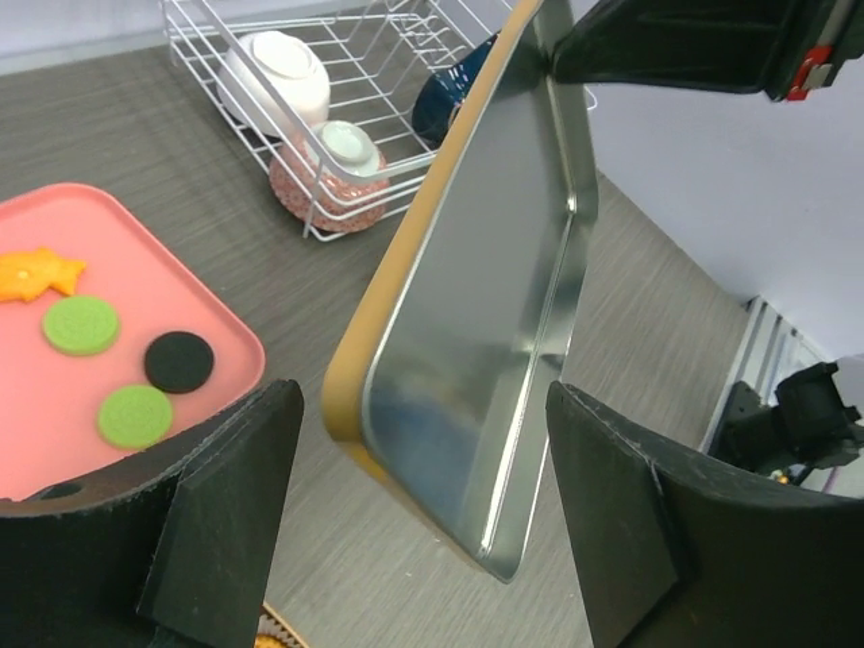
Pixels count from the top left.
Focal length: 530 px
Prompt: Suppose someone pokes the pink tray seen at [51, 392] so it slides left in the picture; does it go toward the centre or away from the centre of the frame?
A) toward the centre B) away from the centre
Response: B

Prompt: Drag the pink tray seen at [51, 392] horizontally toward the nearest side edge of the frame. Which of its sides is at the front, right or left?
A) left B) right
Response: A

